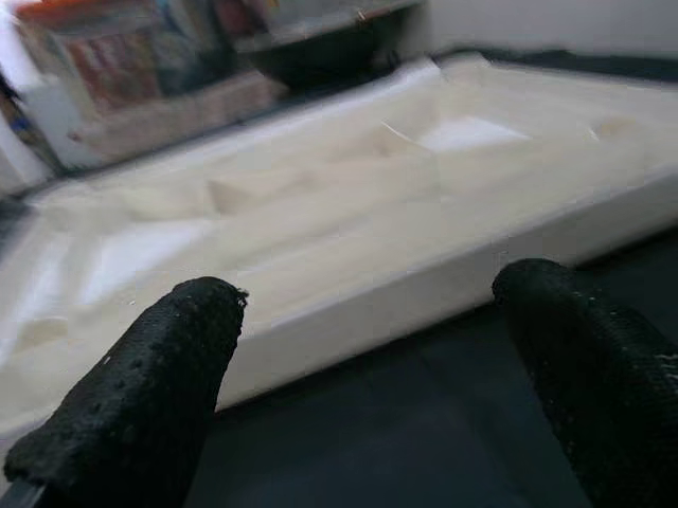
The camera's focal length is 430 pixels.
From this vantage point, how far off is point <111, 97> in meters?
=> Around 0.988 metres
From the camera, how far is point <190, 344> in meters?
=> Around 0.074 metres
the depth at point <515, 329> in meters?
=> Around 0.094 metres
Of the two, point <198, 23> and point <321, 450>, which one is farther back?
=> Point <198, 23>
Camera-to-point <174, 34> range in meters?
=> Around 0.976 metres
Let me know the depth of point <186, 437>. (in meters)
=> Around 0.072 metres
